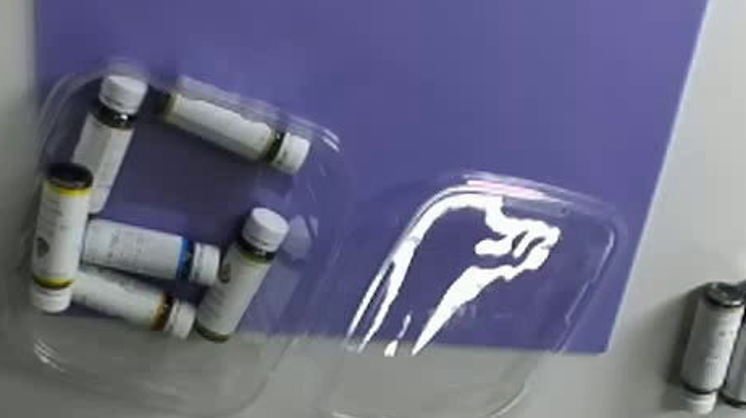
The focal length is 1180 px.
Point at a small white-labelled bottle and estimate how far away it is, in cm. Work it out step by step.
Pixel: (112, 292)
Edge pixels: (76, 282), (196, 322)
Apparent size = √((196 − 76)² + (322 − 282)²) = 126 px
Physical size ≈ 6.9 cm
Distance from the camera = focal length × physical size ÷ apparent size = 1180 × 6.9 ÷ 126 = 64.6 cm
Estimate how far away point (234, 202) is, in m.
0.633
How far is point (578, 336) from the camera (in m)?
0.687
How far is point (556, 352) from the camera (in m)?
0.693
